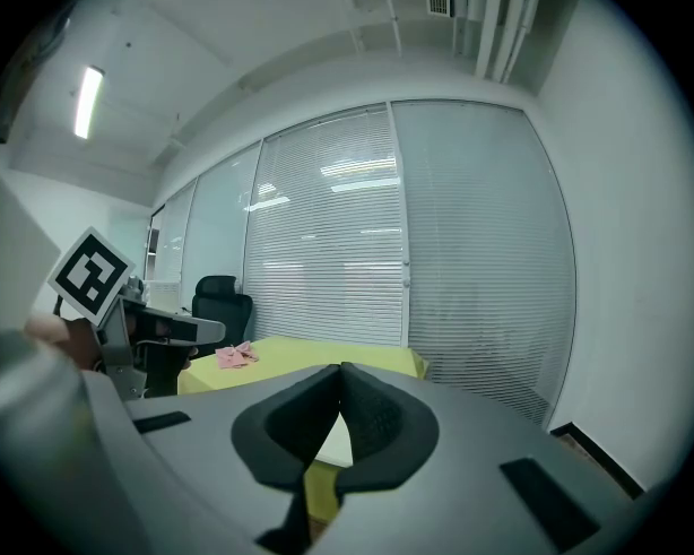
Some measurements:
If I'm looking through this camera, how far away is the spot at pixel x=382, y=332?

Around 0.815 m.

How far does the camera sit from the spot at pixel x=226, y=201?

About 1.223 m.

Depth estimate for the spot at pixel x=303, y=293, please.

It's about 0.945 m away.

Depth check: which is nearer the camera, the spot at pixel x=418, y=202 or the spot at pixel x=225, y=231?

The spot at pixel x=418, y=202 is the nearer one.

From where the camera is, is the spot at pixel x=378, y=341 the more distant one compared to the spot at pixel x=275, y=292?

No

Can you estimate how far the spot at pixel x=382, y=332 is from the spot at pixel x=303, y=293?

Straight line: 0.480 m.

